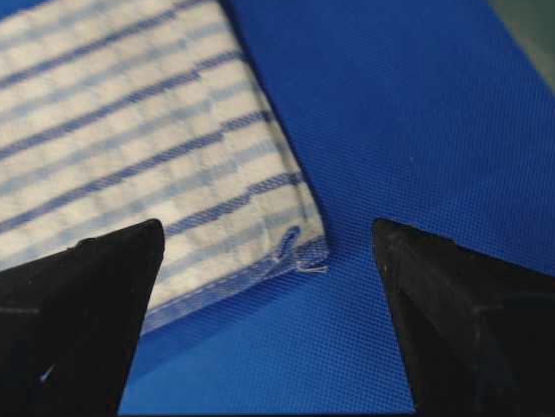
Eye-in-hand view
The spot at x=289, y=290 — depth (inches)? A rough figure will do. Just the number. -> 9
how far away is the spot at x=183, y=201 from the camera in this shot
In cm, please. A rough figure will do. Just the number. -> 24
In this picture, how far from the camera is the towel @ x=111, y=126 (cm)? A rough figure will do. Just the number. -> 25
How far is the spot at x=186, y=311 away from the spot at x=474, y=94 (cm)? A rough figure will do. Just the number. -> 14
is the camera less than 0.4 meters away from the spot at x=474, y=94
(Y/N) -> Y
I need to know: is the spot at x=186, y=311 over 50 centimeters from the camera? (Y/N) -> N
